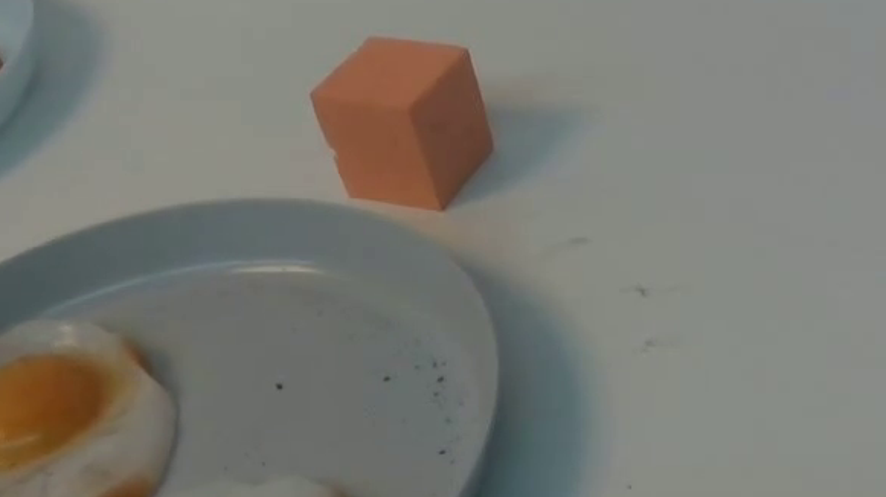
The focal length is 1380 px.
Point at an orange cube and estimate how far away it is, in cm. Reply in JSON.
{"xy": [397, 104], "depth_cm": 42.5}
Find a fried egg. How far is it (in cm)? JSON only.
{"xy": [25, 421], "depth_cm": 36.7}
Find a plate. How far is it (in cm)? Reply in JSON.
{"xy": [296, 307], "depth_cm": 41.0}
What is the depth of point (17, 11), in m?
0.56
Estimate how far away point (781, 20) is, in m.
0.51
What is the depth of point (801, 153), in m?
0.45
